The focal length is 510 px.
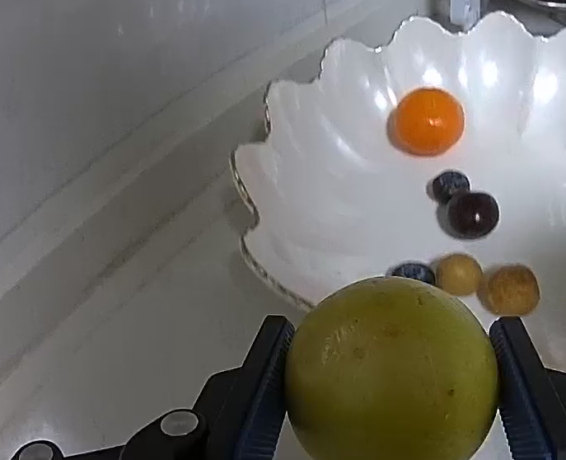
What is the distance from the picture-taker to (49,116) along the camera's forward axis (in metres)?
0.26

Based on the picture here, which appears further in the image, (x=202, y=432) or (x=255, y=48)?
(x=255, y=48)

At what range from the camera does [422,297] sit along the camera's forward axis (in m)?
0.10

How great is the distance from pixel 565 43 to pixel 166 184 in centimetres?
28.9

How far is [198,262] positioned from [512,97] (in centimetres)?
23.8

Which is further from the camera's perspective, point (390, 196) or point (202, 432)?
point (390, 196)

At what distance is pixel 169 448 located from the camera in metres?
0.07

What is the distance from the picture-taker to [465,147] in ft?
1.03

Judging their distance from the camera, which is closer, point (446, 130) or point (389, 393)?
point (389, 393)

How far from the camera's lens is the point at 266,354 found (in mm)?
98

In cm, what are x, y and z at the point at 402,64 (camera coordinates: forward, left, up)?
(32.2, -7.8, 11.2)

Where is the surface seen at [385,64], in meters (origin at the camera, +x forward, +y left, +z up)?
(0.321, -0.066, 0.111)

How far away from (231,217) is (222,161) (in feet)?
0.16

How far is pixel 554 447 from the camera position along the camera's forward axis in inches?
2.47

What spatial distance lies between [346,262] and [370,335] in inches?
6.81

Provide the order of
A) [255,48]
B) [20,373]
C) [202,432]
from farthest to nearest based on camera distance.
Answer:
[255,48] > [20,373] > [202,432]

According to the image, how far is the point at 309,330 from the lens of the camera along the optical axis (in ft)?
0.32

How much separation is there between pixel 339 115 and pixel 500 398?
24.4 cm

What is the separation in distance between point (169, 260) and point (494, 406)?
0.828 ft

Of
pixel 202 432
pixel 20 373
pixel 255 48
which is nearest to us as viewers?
pixel 202 432

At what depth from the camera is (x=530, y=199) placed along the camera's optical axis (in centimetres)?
27.5

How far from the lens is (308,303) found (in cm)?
19.8

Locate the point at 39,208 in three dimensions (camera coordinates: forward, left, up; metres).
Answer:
(0.279, 0.147, 0.010)
